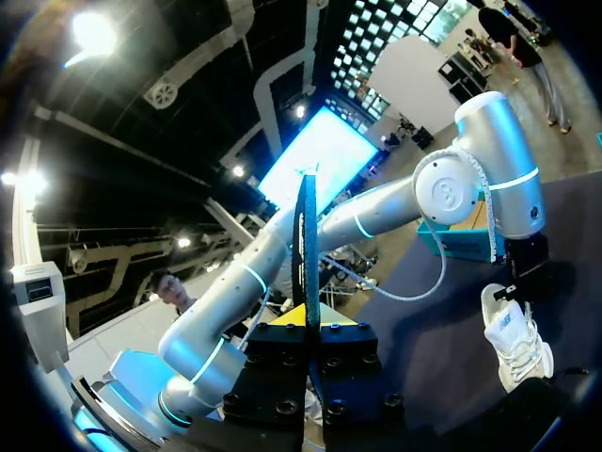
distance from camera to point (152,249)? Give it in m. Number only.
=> 4.783
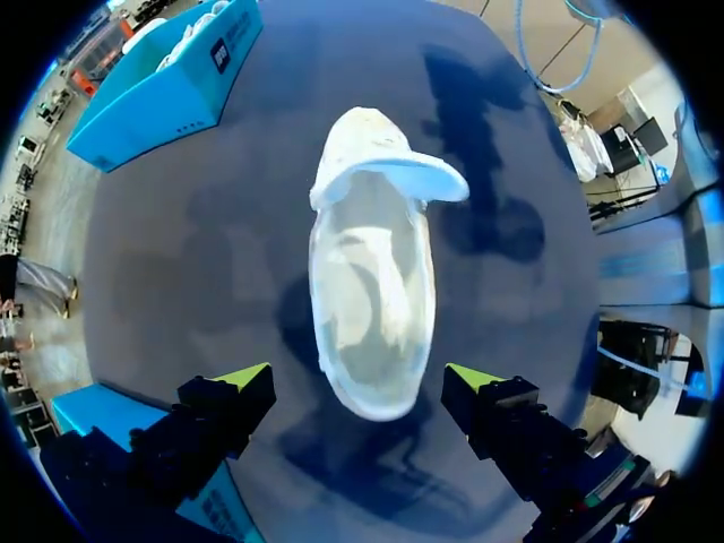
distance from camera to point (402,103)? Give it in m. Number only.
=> 0.272
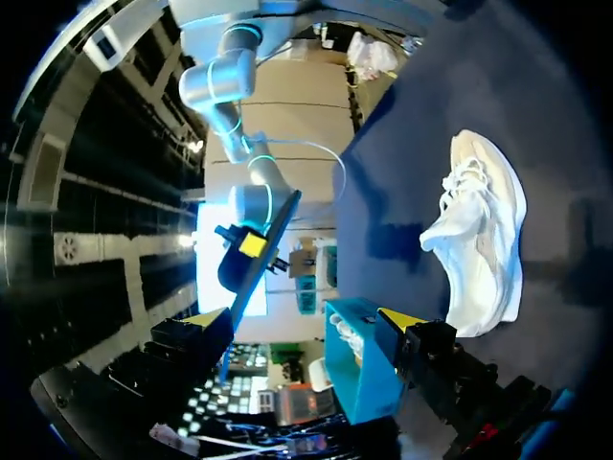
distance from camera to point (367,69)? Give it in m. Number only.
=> 1.630
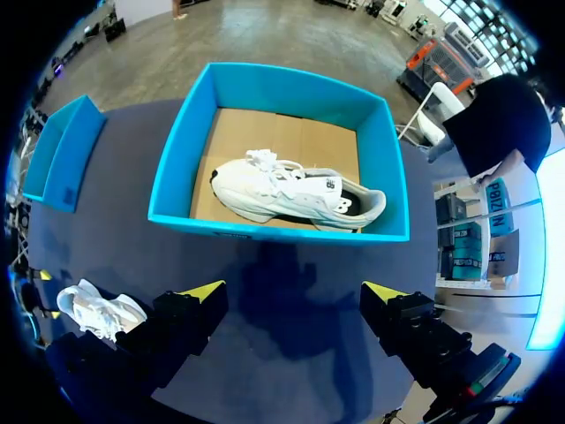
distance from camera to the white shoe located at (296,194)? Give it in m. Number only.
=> 0.259
